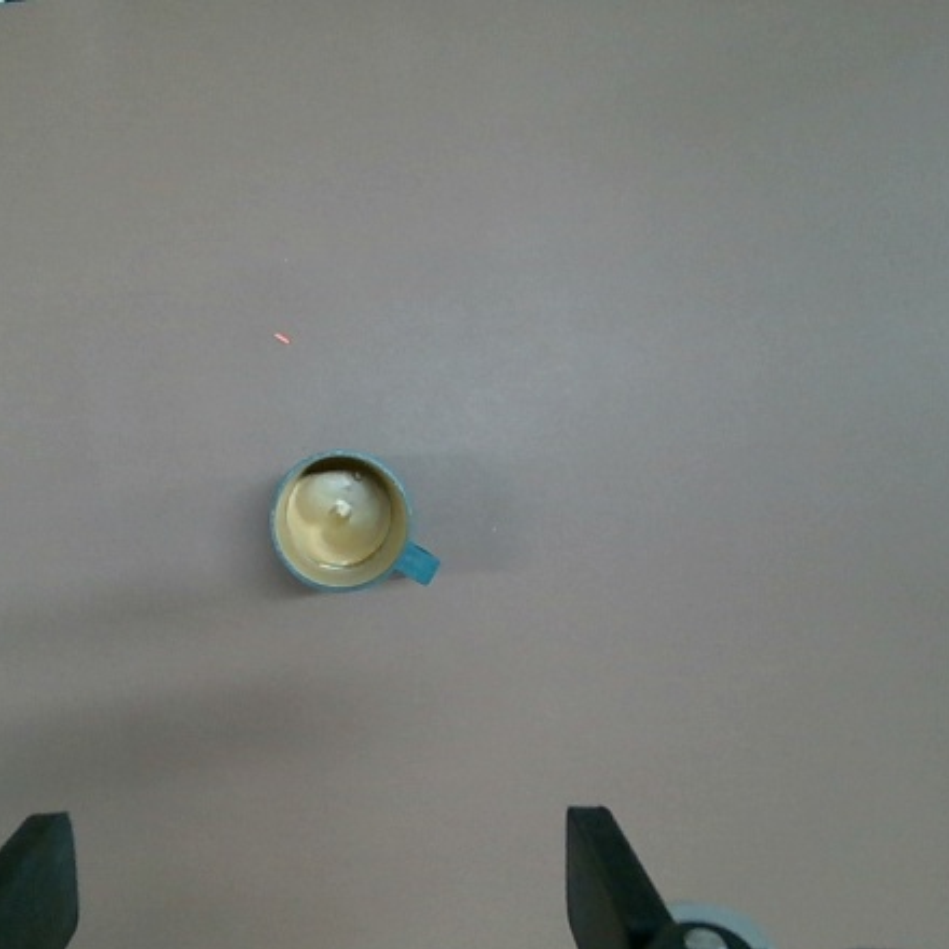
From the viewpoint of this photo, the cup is 57.7 centimetres away.
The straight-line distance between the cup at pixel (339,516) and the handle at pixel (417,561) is 6.2 centimetres.
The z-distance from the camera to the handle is 56.5 centimetres.
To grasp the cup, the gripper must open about 9.4 centimetres.
